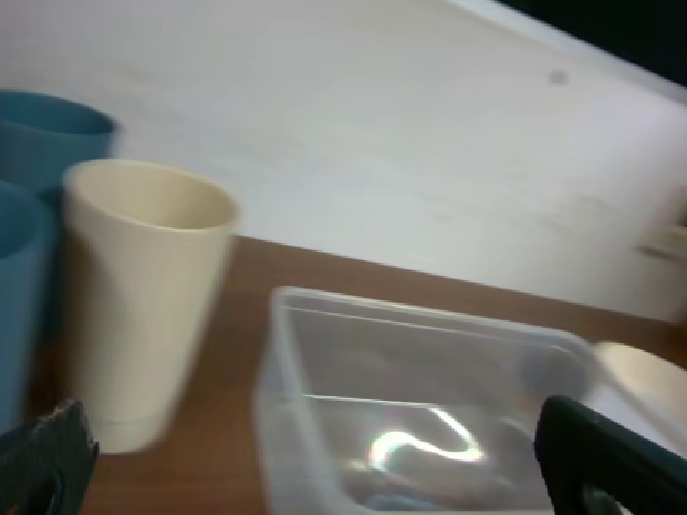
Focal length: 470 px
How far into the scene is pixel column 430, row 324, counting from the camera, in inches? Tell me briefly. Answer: The camera is 15.3 inches from pixel column 430, row 324.
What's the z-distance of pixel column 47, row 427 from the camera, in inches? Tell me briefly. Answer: Its depth is about 3.1 inches.
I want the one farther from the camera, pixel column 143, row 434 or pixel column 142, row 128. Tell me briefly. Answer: Pixel column 142, row 128 is the more distant one.
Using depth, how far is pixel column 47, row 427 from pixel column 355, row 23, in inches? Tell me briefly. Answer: Close to 22.2 inches.
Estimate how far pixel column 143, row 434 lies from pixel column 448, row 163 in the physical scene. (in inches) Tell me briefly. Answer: The distance is about 21.0 inches.
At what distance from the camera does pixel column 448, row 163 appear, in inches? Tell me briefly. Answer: Close to 26.4 inches.
